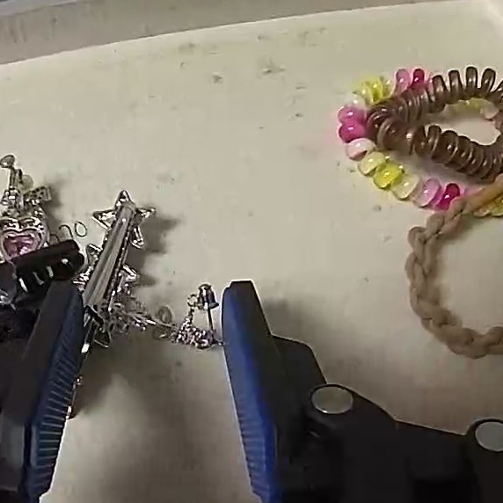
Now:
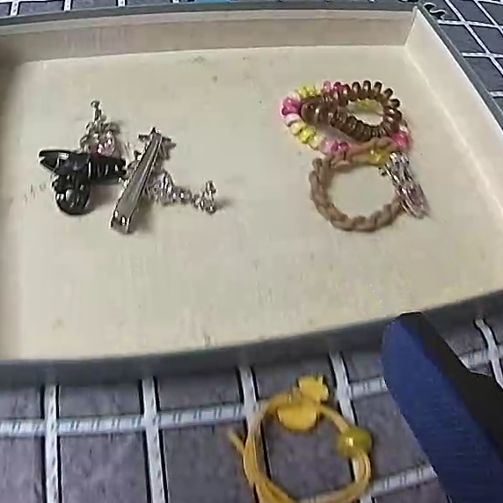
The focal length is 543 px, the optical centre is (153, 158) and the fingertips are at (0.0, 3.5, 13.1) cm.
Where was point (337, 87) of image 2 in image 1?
[421, 80]
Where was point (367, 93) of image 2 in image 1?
[472, 89]
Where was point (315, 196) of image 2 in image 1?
[421, 304]
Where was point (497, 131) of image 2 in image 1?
out of view
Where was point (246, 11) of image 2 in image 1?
out of view
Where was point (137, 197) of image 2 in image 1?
[90, 341]
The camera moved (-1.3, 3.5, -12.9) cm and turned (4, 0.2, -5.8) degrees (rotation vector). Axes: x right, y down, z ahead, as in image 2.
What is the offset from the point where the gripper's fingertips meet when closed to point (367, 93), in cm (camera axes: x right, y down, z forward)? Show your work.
In image 1: (472, 89)
Lens distortion: too large to triangulate
Depth by eye: about 28.9 cm
Right of the camera: about 12.1 cm
Down from the camera: about -3.7 cm
Offset = (right, down, depth) - fingertips = (12.1, -3.7, 28.9) - (0.0, 3.5, 13.1) = (12.1, -7.2, 15.8) cm
If I closed now, would that point be between the fingertips? no
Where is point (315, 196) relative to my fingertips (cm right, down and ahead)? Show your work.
In image 1: (421, 304)
Lens distortion: large, but it has little effect on this depth
Without the rotation = (421, 304) rotated by (-4, -0.2, 5.8) degrees = (406, 372)
Parallax in y = 372 - 196 = 176 px
Pixels from centre = 372 - 158 = 214 px
Depth = (focal length * move down - pixels from centre * move ahead) / parallax = (543 * 3.5 - 214 * (-12.9)) / 176 = (1900.5 - (-2760.6)) / 176 = 4661.1 / 176 = 26.5 cm
Right of the camera: about 8.2 cm
Down from the camera: about 1.9 cm
Offset = (right, down, depth) - fingertips = (8.2, 1.9, 26.5) - (0.0, 3.5, 13.1) = (8.2, -1.6, 13.4) cm
If I closed now, would that point be between the fingertips? no
